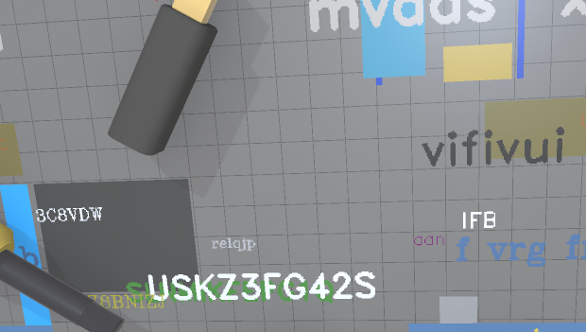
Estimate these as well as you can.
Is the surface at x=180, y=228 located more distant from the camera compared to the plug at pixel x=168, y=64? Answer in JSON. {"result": true}
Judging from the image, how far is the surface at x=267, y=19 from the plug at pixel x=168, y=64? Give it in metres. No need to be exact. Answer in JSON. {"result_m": 0.03}
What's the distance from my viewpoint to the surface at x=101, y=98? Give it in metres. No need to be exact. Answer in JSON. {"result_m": 0.15}
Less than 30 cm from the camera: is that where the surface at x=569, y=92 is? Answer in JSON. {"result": true}
